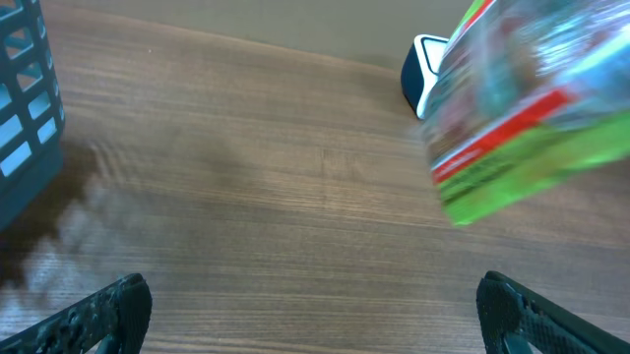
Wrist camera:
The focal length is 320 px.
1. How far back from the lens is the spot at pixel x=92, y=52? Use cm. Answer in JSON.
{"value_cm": 43.4}
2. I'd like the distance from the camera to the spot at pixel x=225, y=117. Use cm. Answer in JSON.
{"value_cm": 38.9}
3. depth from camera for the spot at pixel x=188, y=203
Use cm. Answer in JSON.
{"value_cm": 28.5}
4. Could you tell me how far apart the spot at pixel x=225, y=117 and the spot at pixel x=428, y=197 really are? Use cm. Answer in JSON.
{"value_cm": 25.7}
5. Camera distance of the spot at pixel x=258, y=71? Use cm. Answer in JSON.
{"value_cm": 49.2}
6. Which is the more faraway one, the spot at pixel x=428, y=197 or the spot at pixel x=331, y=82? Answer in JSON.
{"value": "spot at pixel x=331, y=82"}
